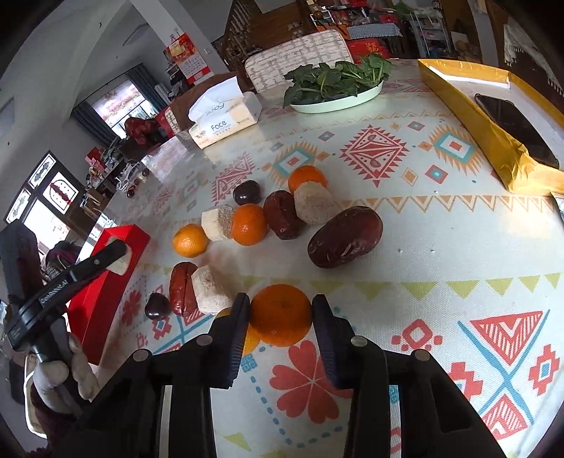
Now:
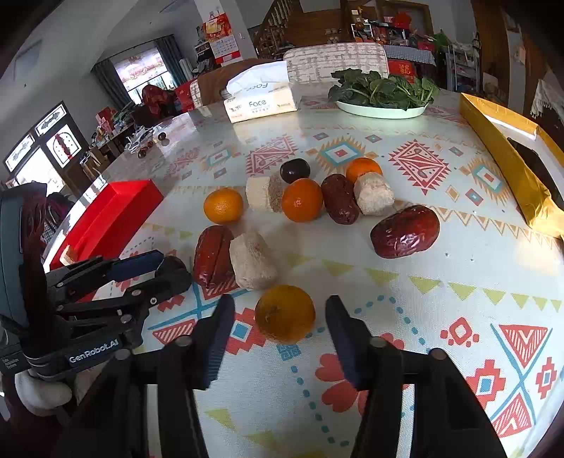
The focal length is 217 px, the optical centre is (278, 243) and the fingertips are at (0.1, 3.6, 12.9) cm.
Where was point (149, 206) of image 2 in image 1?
[139, 247]
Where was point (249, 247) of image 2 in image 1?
[202, 280]
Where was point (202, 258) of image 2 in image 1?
[173, 293]
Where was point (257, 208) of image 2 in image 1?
[214, 239]
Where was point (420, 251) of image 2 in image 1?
[362, 254]
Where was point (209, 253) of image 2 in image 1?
[178, 288]
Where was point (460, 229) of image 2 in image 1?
[418, 216]
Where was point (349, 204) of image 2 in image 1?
[285, 221]
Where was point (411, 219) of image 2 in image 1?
[343, 225]
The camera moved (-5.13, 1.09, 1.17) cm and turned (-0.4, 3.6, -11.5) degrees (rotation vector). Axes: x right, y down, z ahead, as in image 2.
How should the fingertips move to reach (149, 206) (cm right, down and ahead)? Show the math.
In image 1: (139, 247)
Lens distortion: too large to triangulate
Depth ≈ 26.0 cm
Right of the camera ≈ -17.9 cm
Down from the camera ≈ -5.2 cm
From the fingertips = (right, down, depth) - fingertips = (-17.9, -5.2, 26.0) - (0.1, 3.6, 12.9) = (-18.0, -8.8, 13.1) cm
Is that point where the fingertips would close? no
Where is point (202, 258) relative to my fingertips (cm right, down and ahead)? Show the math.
In image 1: (173, 293)
Lens distortion: too large to triangulate
Depth ≈ 14.9 cm
Right of the camera ≈ -5.5 cm
Down from the camera ≈ 1.1 cm
From the fingertips = (right, down, depth) - fingertips = (-5.5, 1.1, 14.9) - (0.1, 3.6, 12.9) = (-5.6, -2.5, 2.0) cm
Is that point where the fingertips would close? no
